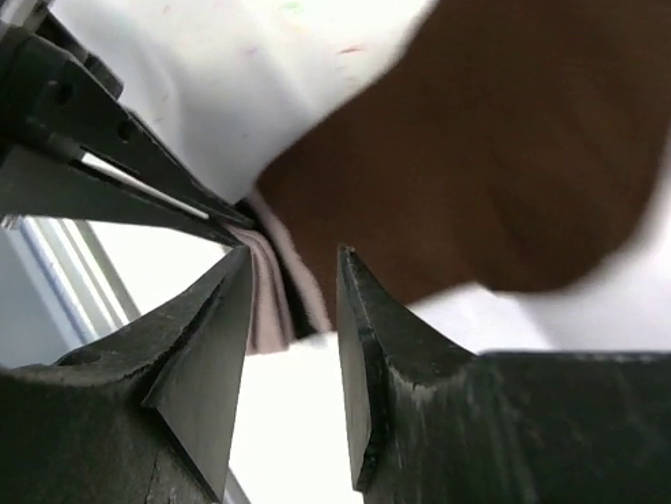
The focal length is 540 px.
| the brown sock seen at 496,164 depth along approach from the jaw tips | 4.2 centimetres. |
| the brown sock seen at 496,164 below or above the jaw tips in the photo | Above. |
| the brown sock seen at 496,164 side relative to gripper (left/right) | Right. |
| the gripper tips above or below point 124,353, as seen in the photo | Above. |
